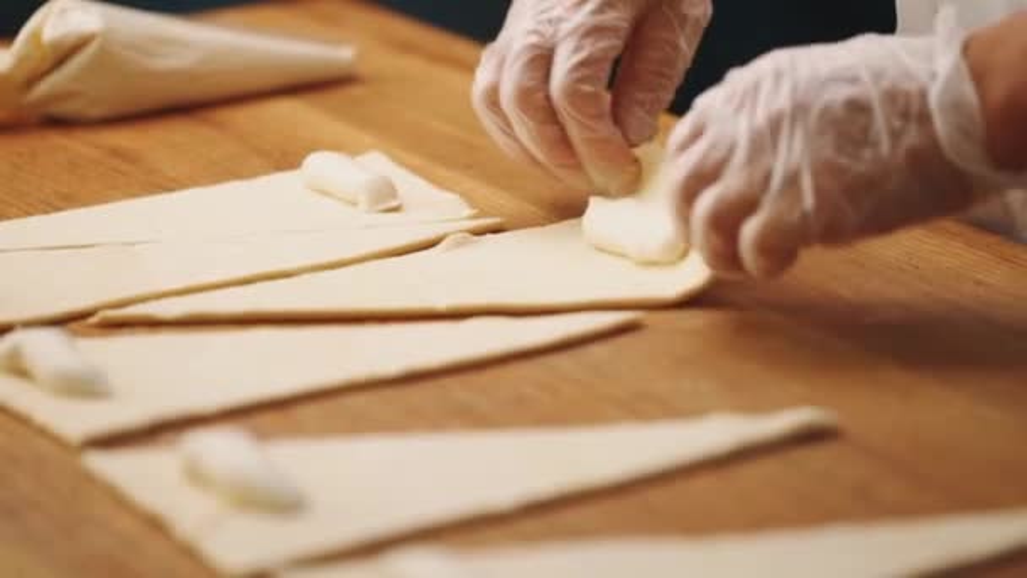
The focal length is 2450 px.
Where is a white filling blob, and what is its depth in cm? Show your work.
Pixel: (237, 470)
Edge pixels: (181, 438), (299, 506)
Apparent size = √((299 - 181)² + (506 - 438)²) = 136 px
True size ≈ 4.0 cm
Distance from the camera = focal length × true size / apparent size = 2450 × 4.0 / 136 = 72.1 cm
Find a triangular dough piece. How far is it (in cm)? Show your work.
Pixel: (445, 283)
Edge pixels: (95, 318), (703, 262)
Apparent size = √((703 - 95)² + (318 - 262)²) = 611 px
True size ≈ 21.8 cm
Distance from the camera = focal length × true size / apparent size = 2450 × 21.8 / 611 = 87.4 cm
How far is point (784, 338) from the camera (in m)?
0.85
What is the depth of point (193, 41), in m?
1.09
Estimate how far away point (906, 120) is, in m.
0.80
